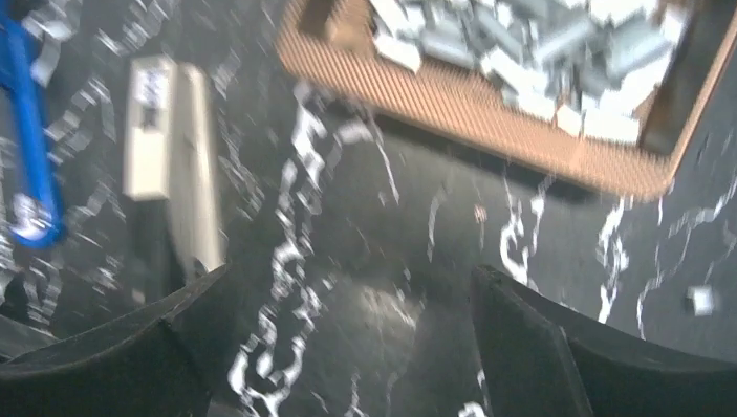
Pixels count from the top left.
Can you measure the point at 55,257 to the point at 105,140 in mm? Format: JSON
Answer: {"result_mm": 88}
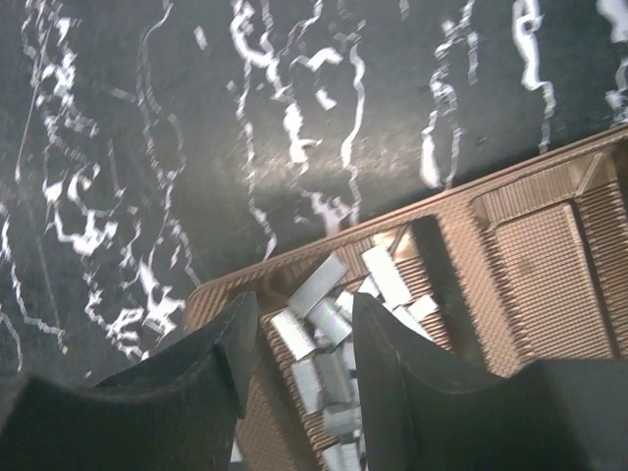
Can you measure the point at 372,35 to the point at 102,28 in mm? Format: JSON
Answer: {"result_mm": 135}
